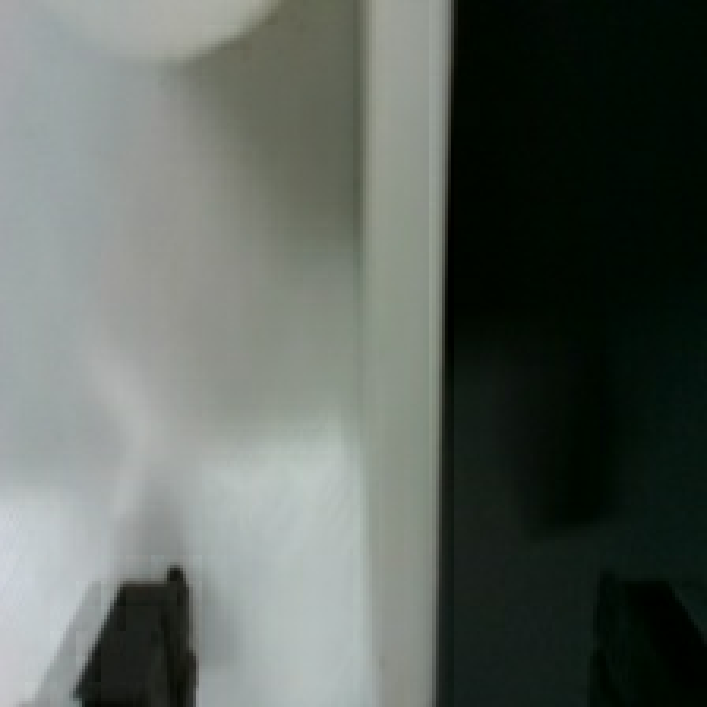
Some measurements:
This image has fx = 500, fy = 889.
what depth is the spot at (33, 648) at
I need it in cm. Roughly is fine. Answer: Estimated at 9 cm.
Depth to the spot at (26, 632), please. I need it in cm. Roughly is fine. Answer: The depth is 9 cm.
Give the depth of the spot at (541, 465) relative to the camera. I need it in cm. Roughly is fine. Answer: Maybe 9 cm.
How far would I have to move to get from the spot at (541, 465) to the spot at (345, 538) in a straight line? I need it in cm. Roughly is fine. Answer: The distance is about 4 cm.
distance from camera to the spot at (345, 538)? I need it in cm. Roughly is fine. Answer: I'd say 9 cm.
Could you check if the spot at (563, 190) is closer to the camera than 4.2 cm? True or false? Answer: False.
